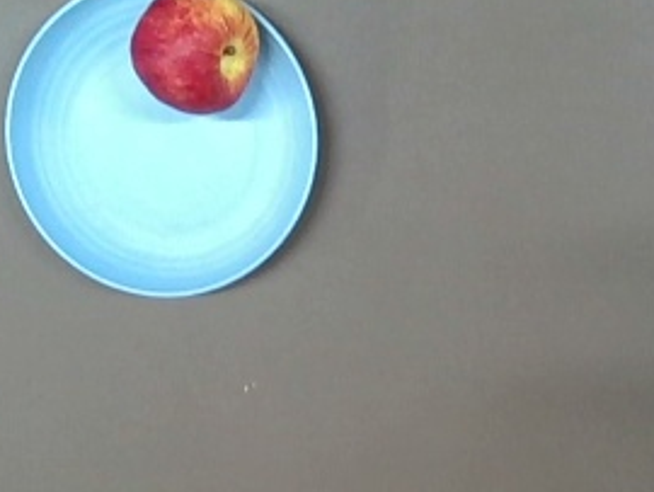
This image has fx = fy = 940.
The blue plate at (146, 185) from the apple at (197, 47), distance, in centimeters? approx. 11.4 cm
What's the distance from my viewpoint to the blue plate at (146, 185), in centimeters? approx. 62.4 cm
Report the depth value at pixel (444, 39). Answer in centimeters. approx. 60.3 cm
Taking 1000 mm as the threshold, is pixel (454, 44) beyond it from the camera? nope
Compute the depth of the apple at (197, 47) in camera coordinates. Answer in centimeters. approx. 54.9 cm
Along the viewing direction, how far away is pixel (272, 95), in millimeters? approx. 605 mm
